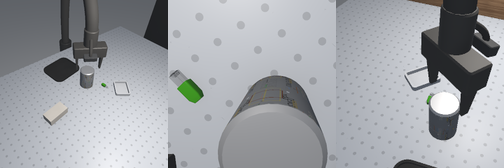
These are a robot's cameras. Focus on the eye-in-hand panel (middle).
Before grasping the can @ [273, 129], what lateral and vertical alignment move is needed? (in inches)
About 0.1 inches right and 0.6 inches up.
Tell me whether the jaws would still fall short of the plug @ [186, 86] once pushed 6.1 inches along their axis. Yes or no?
No.
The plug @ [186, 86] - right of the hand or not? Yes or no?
No.
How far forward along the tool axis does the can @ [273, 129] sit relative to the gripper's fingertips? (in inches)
Roughly 0.6 inches.
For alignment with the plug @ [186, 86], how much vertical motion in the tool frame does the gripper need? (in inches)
Jog 1.0 inches up.
